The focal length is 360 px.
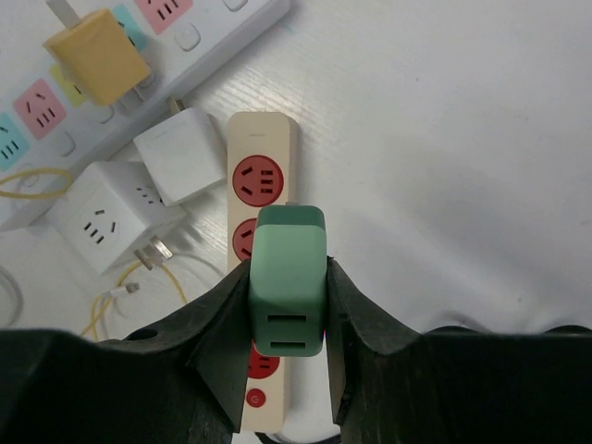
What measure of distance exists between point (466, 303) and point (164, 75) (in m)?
0.281

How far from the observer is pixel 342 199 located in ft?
0.923

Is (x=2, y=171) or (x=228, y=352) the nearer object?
(x=228, y=352)

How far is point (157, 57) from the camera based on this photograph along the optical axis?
254 mm

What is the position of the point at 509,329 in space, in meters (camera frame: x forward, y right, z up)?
(0.279, 0.159, -0.085)

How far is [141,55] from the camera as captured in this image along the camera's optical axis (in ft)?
0.837

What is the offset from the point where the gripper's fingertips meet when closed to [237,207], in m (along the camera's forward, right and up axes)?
(0.115, -0.043, 0.028)

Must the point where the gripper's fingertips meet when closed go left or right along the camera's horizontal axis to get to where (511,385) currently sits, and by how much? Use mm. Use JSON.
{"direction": "right", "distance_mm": 23}

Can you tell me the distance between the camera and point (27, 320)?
342 millimetres

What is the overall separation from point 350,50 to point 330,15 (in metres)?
0.029

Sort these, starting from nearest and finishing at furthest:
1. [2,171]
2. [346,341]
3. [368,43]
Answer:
1. [346,341]
2. [368,43]
3. [2,171]

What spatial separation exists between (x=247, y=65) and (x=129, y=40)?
8.2 centimetres

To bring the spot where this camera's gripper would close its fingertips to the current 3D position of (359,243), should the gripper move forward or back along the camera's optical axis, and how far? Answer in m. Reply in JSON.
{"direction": "forward", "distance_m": 0.136}

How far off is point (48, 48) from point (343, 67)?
0.197 m

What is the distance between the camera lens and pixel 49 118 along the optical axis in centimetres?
27.3

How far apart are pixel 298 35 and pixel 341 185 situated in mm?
115

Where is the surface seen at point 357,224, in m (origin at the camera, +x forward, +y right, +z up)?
(0.283, 0.042, -0.003)

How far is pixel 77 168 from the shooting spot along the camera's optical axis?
280mm

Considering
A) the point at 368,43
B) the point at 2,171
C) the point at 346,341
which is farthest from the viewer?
the point at 2,171

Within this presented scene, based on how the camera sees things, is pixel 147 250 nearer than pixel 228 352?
No

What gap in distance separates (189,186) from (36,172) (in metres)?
0.127

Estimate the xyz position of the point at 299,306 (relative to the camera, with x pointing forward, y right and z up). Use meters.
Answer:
(0.116, -0.001, -0.028)

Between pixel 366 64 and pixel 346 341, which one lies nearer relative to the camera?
pixel 346 341

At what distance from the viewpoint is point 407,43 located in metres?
0.257

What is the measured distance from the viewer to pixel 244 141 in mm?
256

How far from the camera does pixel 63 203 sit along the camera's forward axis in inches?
9.87

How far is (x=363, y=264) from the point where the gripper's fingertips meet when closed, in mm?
149
